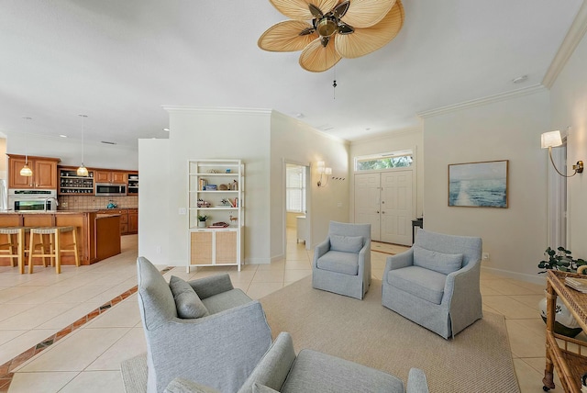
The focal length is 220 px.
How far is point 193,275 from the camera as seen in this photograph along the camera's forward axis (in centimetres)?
375

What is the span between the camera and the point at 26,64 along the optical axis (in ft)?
8.98

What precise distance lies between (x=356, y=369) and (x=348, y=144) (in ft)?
20.7

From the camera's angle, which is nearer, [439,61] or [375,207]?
[439,61]

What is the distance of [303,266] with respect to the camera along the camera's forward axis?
419cm

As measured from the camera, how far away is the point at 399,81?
126 inches

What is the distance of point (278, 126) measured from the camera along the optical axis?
177 inches

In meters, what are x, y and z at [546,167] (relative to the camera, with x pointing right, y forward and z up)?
(3.76, 3.29, 0.43)

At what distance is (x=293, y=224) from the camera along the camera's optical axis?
838 cm

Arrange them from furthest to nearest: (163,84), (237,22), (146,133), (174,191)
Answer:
(146,133) > (174,191) > (163,84) > (237,22)

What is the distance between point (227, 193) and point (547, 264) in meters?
4.58

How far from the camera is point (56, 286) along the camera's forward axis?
321cm

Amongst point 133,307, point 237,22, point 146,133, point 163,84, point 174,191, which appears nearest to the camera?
point 237,22

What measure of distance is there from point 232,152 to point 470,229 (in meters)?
4.54

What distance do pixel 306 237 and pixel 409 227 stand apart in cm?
268

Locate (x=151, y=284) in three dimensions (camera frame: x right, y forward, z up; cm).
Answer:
(-85, 133, -53)

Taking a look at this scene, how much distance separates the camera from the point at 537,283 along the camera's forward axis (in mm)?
3334

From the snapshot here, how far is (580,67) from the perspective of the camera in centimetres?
227

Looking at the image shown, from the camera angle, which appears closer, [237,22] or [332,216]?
[237,22]

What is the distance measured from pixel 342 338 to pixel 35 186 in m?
8.57

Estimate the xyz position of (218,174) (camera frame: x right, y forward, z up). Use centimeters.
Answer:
(-134, 397, 39)

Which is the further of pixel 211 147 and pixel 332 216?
pixel 332 216

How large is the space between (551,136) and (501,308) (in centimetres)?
210
